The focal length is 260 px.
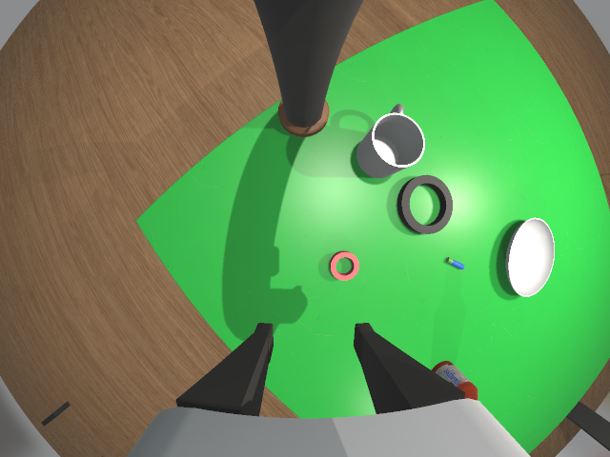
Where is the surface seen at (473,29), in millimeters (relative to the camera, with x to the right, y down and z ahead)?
(428, -508, 436)

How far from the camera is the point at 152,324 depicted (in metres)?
1.255

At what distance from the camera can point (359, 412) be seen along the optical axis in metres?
0.474

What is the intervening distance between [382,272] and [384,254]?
1.31 inches

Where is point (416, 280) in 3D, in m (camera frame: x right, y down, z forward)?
(0.212, 0.098, 0.461)

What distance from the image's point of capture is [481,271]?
0.462 metres

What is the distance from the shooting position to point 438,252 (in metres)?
0.459

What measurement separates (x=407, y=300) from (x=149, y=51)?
1847 millimetres

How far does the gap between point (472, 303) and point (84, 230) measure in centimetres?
188.2

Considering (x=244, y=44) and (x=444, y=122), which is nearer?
(x=444, y=122)

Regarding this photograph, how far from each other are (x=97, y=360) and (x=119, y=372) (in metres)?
0.205

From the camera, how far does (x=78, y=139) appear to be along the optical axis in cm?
120.1

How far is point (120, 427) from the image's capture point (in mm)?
1297

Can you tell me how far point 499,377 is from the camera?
47.6cm

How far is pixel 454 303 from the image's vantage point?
0.464 meters

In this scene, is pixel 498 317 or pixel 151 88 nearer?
pixel 498 317

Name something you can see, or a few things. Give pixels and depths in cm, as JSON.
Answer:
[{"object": "battery", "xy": [455, 263], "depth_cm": 45.0}, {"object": "mug", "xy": [392, 144], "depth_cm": 44.6}, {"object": "bowl", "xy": [530, 257], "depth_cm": 45.8}]
